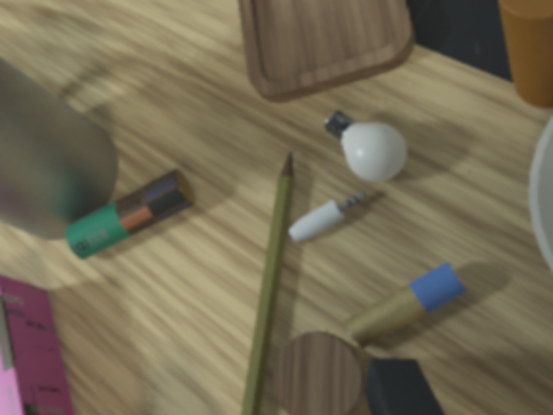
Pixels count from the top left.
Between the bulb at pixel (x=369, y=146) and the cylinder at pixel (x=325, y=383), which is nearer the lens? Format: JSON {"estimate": "cylinder"}
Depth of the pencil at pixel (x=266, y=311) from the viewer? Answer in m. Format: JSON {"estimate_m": 0.343}
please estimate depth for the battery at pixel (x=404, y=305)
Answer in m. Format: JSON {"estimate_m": 0.317}
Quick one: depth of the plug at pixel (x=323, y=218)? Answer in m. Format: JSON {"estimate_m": 0.345}
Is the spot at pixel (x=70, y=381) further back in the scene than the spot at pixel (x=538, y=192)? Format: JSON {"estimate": true}
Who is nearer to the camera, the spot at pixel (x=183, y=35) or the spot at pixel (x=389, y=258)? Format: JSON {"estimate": "spot at pixel (x=389, y=258)"}
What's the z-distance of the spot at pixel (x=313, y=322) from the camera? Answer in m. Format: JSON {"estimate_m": 0.343}
